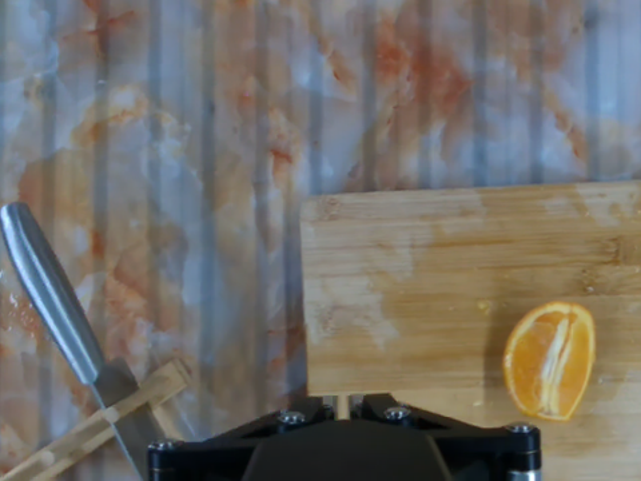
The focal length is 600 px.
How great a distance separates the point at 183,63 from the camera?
0.460 meters

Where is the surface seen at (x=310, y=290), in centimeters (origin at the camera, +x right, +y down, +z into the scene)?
(-0.7, 3.6, 42.7)

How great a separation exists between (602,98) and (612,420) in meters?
0.227

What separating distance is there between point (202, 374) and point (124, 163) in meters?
0.168

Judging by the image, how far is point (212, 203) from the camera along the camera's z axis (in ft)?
1.490

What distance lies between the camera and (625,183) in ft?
1.346

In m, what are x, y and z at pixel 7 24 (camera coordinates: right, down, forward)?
(-0.237, -0.164, 0.473)

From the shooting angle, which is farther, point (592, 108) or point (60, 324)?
point (592, 108)

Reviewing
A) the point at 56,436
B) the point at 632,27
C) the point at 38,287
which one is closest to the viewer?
the point at 38,287

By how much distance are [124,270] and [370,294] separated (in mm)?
185

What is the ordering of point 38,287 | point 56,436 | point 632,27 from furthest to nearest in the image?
point 56,436 > point 632,27 > point 38,287

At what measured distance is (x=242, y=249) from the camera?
0.451 meters

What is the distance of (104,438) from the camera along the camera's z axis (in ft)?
1.469

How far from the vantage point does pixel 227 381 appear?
0.448m

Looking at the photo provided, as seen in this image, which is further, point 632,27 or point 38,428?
point 38,428

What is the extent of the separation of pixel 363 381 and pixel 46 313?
0.207m

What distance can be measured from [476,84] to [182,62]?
0.718ft

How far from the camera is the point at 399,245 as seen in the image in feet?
1.387

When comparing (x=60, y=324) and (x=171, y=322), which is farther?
(x=171, y=322)

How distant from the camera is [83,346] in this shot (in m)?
0.359

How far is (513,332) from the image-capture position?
0.398 m

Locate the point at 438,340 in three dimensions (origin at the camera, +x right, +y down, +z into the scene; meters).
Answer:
(0.083, 0.070, 0.417)

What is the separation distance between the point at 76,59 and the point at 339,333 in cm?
28.5
